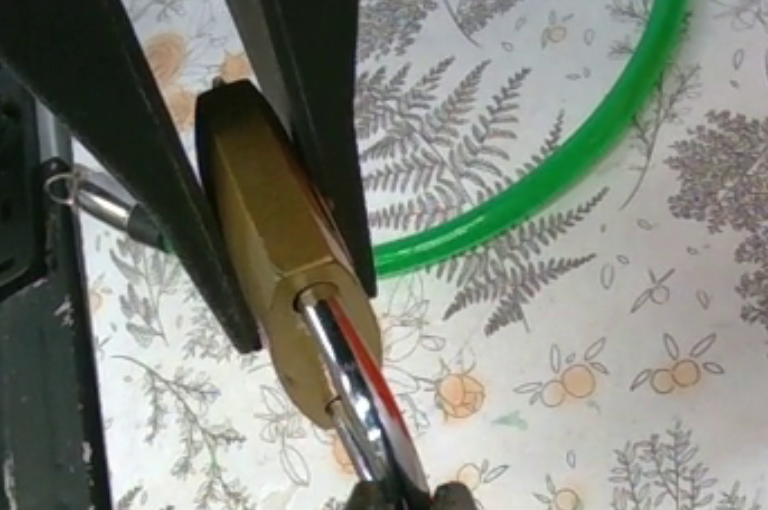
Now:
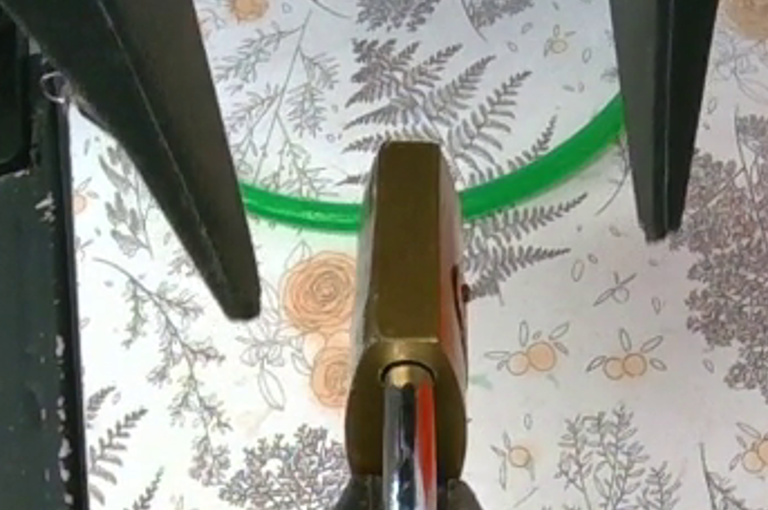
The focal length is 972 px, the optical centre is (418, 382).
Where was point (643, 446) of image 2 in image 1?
[708, 467]
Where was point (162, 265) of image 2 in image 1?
[176, 350]
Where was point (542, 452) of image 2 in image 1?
[592, 492]
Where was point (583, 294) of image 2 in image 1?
[616, 301]
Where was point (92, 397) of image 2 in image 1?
[121, 500]
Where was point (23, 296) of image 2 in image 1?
[50, 406]
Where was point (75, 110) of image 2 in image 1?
[83, 208]
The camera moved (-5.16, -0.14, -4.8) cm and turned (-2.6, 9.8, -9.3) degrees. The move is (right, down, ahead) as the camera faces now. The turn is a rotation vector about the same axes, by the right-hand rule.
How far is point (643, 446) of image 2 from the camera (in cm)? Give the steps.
Match in image 1: (708, 467)
Lens distortion: small
Without the rotation = (708, 467) rotated by (2.6, -9.8, 9.3) degrees = (521, 451)
Parallax in x = 521 - 643 = -122 px
Pixels from centre = 521 - 418 = 103 px
Depth = (focal length · move right - pixels from centre · move ahead) / parallax = (972 · (-5.16) - 103 · (-4.8)) / (-122) = (-5015.52 - (-494.4)) / (-122) = -4521.12 / (-122) = 37.1 cm
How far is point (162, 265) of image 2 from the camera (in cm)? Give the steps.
Match in image 1: (176, 350)
Lens distortion: small
Without the rotation = (176, 350) rotated by (2.6, -9.8, 9.3) degrees = (2, 247)
Parallax in x = 2 - 162 = -160 px
Pixels from centre = 2 - 418 = -416 px
Depth = (focal length · move right - pixels from centre · move ahead) / parallax = (972 · (-5.16) - (-416) · (-4.8)) / (-160) = (-5015.52 - 1996.8) / (-160) = -7012.32 / (-160) = 43.8 cm
